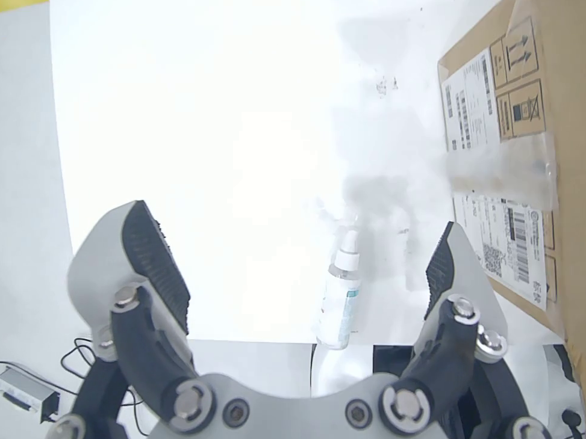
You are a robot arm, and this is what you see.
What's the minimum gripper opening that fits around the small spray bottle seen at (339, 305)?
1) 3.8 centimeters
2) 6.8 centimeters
1)
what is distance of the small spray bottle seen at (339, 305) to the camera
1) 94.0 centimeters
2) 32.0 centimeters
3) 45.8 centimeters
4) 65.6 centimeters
2)
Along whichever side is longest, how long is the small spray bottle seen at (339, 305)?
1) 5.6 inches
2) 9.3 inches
1)
